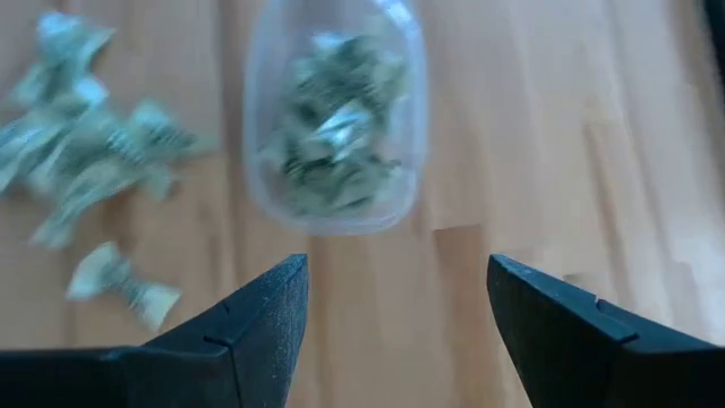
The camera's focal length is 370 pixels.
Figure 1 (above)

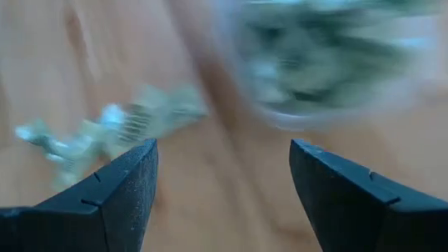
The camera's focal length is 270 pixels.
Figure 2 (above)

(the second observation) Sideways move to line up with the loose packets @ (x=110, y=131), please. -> 3.1 inches left
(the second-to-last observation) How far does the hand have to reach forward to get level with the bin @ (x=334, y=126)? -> 4.5 inches
